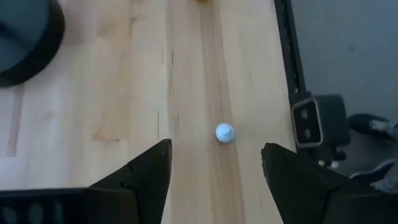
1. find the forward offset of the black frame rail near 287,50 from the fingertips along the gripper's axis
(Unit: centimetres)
15.6 centimetres
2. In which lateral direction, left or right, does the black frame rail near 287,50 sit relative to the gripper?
Right
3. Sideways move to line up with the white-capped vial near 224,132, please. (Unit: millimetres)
Right: 12 millimetres
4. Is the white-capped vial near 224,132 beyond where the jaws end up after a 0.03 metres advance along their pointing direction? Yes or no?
Yes
